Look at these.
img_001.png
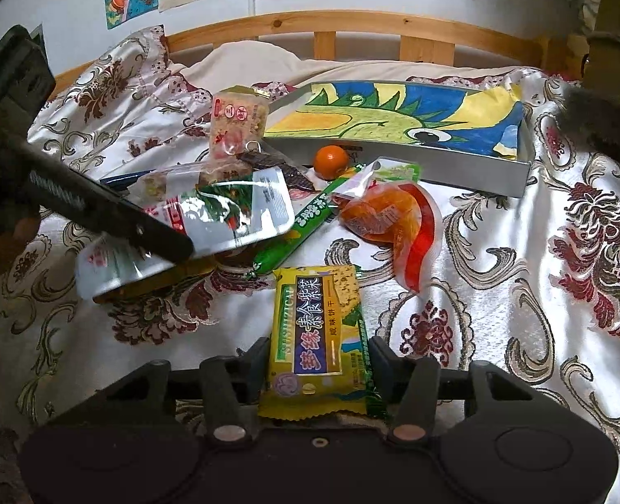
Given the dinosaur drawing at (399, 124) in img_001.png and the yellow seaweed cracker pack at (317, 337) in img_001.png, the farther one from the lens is the dinosaur drawing.
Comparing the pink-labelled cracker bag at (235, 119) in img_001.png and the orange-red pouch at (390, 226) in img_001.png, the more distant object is the pink-labelled cracker bag.
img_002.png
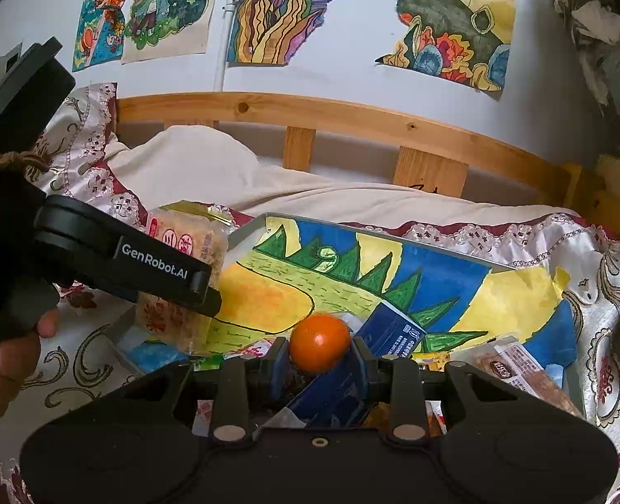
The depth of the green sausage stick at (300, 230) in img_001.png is 0.227 m.
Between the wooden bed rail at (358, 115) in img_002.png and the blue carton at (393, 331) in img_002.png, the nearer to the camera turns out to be the blue carton.
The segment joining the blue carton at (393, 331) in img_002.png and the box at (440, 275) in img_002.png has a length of 0.116 m.
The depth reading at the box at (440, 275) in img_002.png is 0.294 m.
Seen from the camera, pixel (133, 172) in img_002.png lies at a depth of 0.424 m.
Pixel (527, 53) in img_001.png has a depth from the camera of 0.430 m.
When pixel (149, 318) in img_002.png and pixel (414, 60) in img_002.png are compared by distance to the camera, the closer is pixel (149, 318) in img_002.png.
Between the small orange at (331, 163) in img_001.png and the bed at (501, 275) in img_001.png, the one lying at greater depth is the small orange.
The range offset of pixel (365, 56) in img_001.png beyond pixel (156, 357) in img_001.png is 0.410 m.
